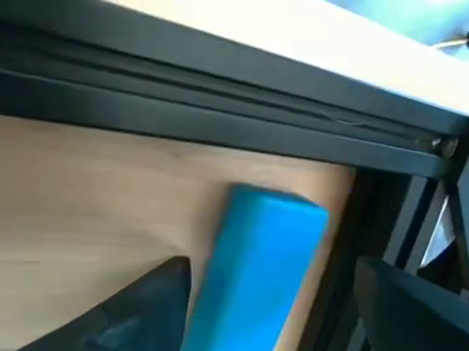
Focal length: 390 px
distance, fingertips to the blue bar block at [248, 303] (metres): 0.010
